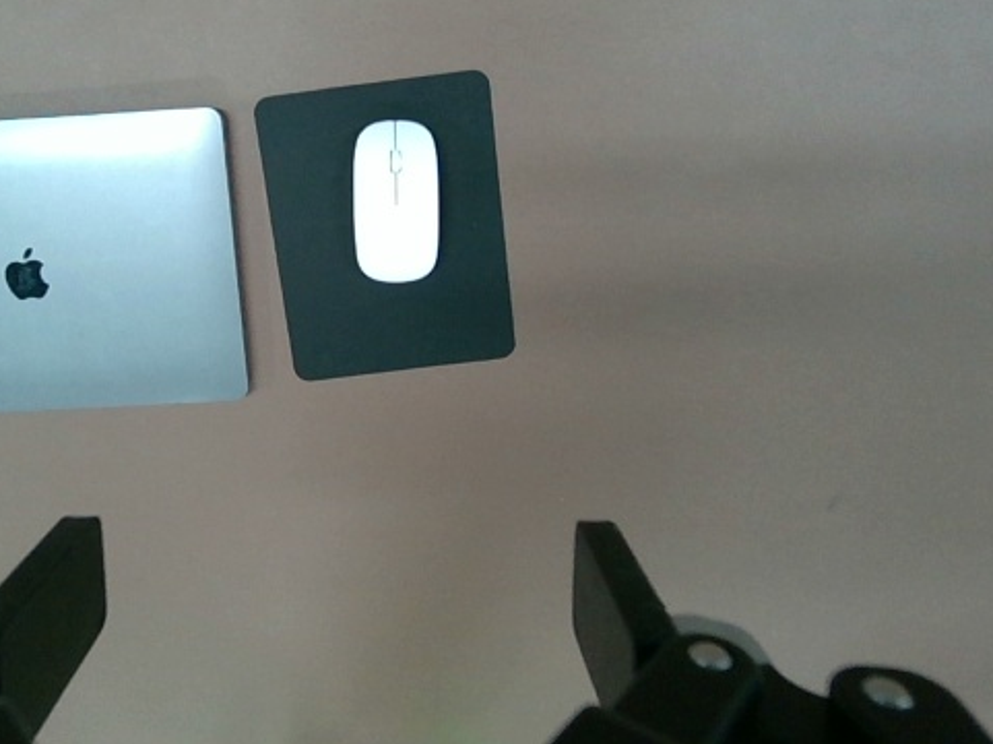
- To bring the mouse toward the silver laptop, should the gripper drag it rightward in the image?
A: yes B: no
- B
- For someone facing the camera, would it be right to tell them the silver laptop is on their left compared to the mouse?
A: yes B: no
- B
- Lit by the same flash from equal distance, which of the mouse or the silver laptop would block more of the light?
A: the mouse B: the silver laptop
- B
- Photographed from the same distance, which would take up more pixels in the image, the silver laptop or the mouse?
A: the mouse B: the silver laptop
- B
